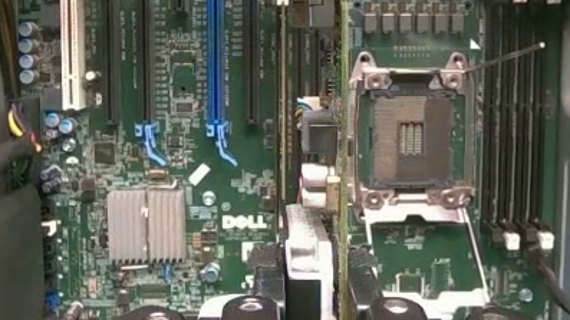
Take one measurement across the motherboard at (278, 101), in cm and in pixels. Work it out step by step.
Real size: about 30.7 cm
Endpoints: (40, 112), (555, 89)
Size in pixels = sqrt((555 - 40)^2 + (112 - 89)^2) = 516 px
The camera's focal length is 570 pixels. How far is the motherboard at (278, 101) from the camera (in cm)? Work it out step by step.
Distance = focal length * real size / size in pixels = 570 * 30.7 / 516 = 33.9 cm
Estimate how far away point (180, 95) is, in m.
0.33
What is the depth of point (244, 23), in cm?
32.5
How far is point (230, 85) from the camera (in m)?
0.33
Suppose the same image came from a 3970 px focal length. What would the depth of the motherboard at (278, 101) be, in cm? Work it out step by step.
Distance = focal length * real size / size in pixels = 3970 * 30.7 / 516 = 236.2 cm
